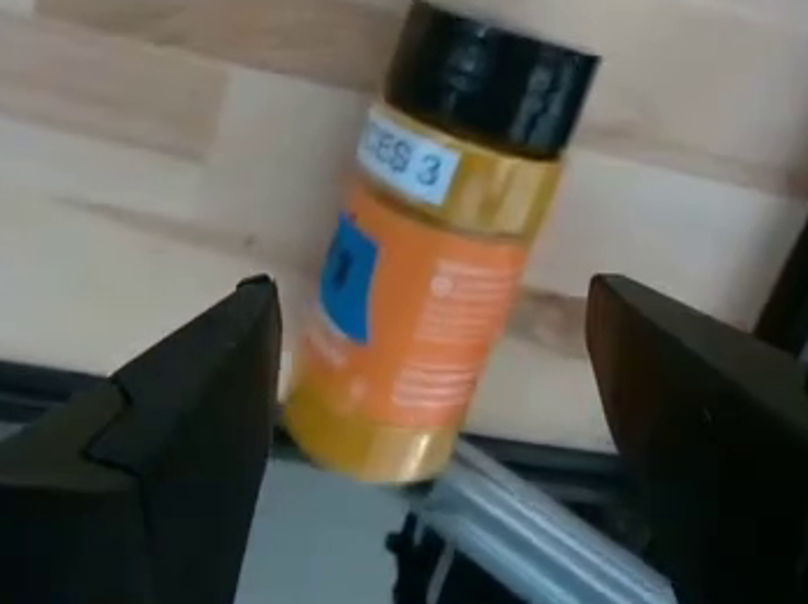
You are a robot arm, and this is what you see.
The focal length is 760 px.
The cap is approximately 2.3 cm in width.
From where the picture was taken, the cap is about 15.5 cm away.
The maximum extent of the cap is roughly 4.2 cm.
